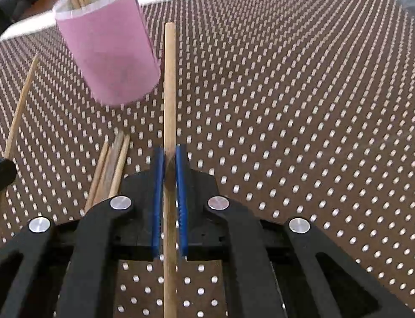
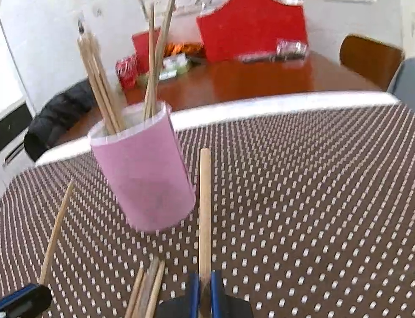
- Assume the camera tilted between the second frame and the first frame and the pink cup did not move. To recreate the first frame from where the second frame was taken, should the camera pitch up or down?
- down
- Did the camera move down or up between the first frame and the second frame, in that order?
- up
